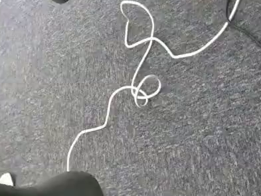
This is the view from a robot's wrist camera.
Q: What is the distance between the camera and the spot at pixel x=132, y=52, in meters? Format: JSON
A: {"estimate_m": 0.846}
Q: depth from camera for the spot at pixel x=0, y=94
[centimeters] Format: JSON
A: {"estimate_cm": 127.7}
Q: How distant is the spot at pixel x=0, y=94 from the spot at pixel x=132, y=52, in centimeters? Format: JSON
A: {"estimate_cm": 75.4}
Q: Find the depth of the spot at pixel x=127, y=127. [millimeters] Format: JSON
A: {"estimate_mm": 771}
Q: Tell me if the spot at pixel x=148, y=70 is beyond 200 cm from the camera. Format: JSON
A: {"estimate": false}
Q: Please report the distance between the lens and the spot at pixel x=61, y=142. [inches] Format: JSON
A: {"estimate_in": 36.5}
